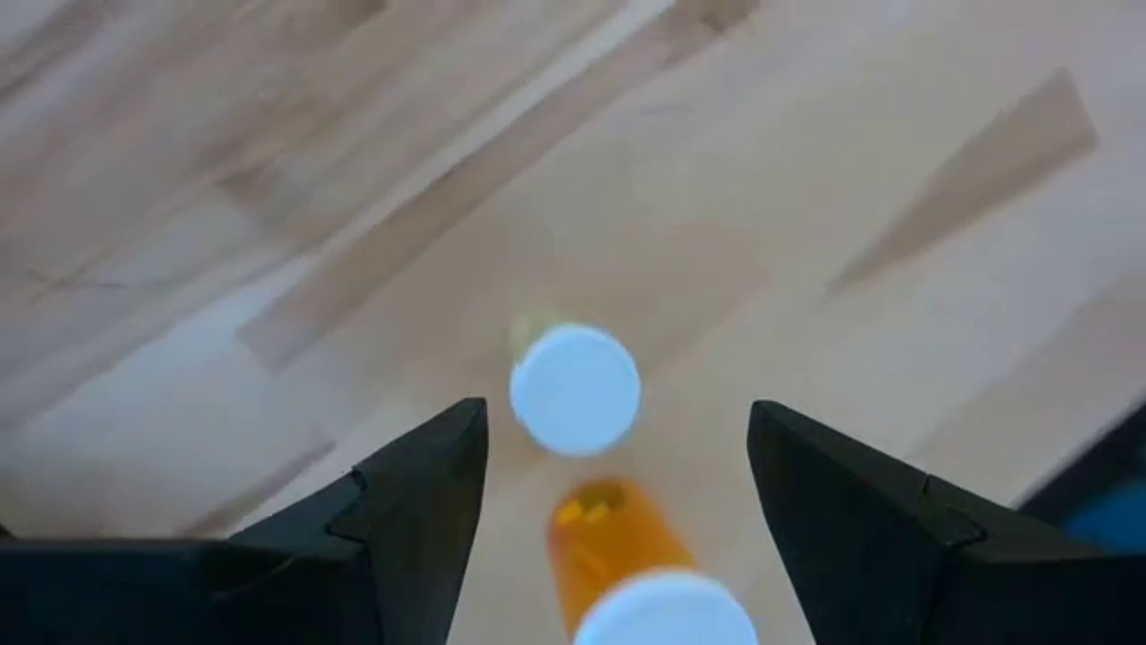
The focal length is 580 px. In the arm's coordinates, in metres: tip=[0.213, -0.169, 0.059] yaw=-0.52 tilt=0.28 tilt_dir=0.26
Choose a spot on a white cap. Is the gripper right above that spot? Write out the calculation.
White cap: pixel (575, 378)
Going straight down, the gripper lands at: (602, 396)
Offset right in the image ≈ -0.006 m
Offset up in the image ≈ 0.005 m
Image right, in the arm's axes = (cos(yaw), sin(yaw)) = (cos(-0.52), sin(-0.52)) = (0.868, -0.497)
Image up, in the arm's axes = (-sin(yaw), cos(yaw)) = (0.497, 0.868)
Move = offset right * image right + offset up * image up = -0.006 * (0.868, -0.497) + 0.005 * (0.497, 0.868) = (-0.003, 0.007) m
New position = tip + move = (0.213, -0.169) + (-0.003, 0.007) = (0.210, -0.162) m
Distance to move = sqrt((-0.003)^2 + 0.007^2) = 0.008 m
Lined up (within 0.02 m)? 0.008 < 0.02, so yes
